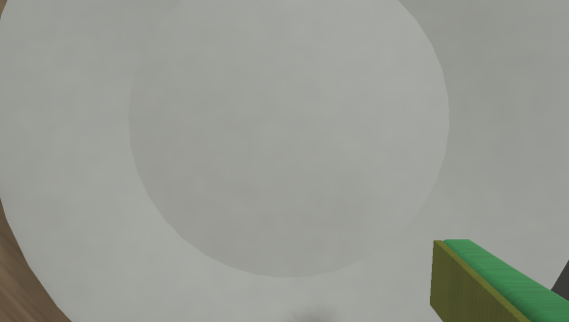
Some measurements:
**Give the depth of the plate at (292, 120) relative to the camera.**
Relative to the camera, the plate at (292, 120) sits at a depth of 160 millimetres.

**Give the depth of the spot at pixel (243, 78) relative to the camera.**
Relative to the camera, the spot at pixel (243, 78) sits at a depth of 157 millimetres.

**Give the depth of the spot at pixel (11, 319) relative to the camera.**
Relative to the camera, the spot at pixel (11, 319) sits at a depth of 172 millimetres.

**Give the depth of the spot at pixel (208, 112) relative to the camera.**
Relative to the camera, the spot at pixel (208, 112) sits at a depth of 159 millimetres.

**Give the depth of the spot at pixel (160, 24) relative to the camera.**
Relative to the camera, the spot at pixel (160, 24) sits at a depth of 154 millimetres.

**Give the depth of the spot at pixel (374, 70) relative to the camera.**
Relative to the camera, the spot at pixel (374, 70) sits at a depth of 158 millimetres.

